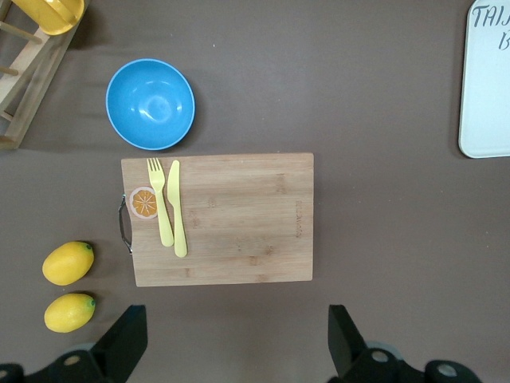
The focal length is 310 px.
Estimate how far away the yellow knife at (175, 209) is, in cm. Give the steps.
Actual span ≈ 16.9 cm
Opposite edges: (172, 163), (180, 257)
Apparent span = sqrt((180 - 172)^2 + (257 - 163)^2) = 94 px
Distance = focal length * actual span / apparent span = 310 * 16.9 / 94 = 55.7 cm
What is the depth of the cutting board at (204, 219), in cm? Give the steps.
Actual span ≈ 32.6 cm
Opposite edges: (130, 222), (313, 216)
Apparent span = sqrt((313 - 130)^2 + (222 - 216)^2) = 183 px
Distance = focal length * actual span / apparent span = 310 * 32.6 / 183 = 55.2 cm
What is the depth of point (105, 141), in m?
0.531
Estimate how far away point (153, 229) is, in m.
0.552
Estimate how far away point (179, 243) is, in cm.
55.4
